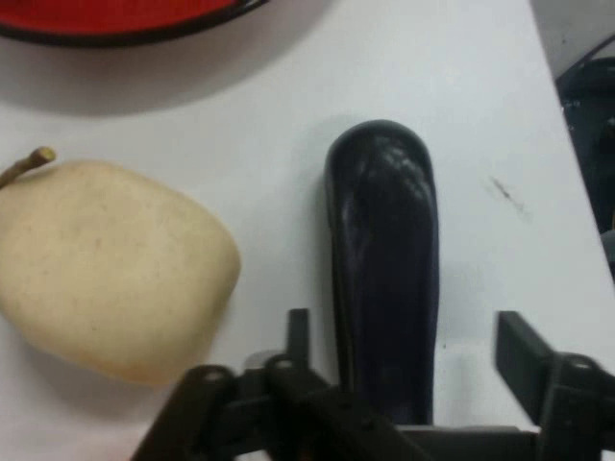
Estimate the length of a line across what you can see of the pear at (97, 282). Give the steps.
True size ≈ 6.3 cm
Edges: (69, 360), (138, 174)
Size in pixels = sqrt((138 - 69)^2 + (360 - 174)^2) = 198 px
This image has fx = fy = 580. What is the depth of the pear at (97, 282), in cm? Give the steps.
Distance from the camera = focal length * true size / size in pixels = 580 * 6.3 / 198 = 18.5 cm
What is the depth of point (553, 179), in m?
0.240
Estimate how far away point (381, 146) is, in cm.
21.6
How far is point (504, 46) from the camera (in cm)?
24.9
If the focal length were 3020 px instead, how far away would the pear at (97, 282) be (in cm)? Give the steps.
Distance from the camera = focal length * true size / size in pixels = 3020 * 6.3 / 198 = 96.1 cm
